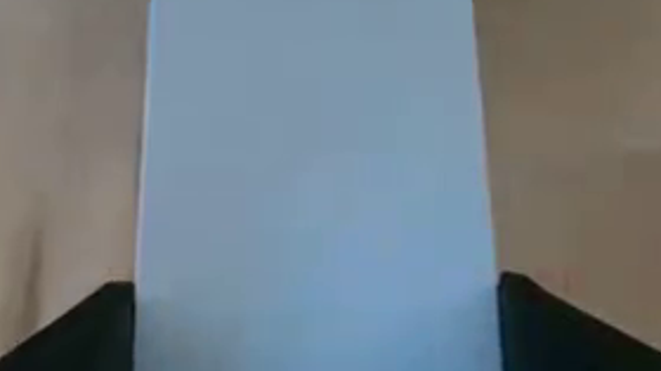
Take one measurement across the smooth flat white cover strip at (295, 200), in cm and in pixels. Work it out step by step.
Real span ≈ 4.6 cm
Opposite edges: (140, 200), (489, 200)
Apparent span = 489 − 140 = 349 px
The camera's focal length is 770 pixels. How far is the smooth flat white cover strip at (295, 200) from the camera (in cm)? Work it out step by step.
Depth = focal length × real span ÷ apparent span = 770 × 4.6 ÷ 349 = 10.1 cm
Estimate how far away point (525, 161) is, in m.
0.159
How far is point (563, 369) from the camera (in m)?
0.082
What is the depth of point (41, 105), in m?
0.196
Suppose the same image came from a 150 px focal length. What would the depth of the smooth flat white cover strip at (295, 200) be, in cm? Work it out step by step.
Depth = focal length × real span ÷ apparent span = 150 × 4.6 ÷ 349 = 2.0 cm
